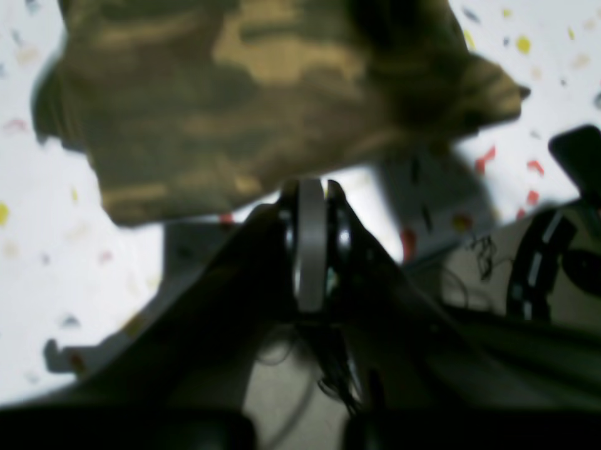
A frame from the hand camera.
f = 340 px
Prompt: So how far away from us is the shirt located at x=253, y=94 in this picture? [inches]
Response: 7.8in

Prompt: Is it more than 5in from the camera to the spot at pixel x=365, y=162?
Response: Yes

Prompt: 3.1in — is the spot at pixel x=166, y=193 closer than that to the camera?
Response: No

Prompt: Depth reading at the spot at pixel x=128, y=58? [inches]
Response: 7.6in

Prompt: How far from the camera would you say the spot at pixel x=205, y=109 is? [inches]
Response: 7.6in

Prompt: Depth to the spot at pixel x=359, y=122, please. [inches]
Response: 7.7in

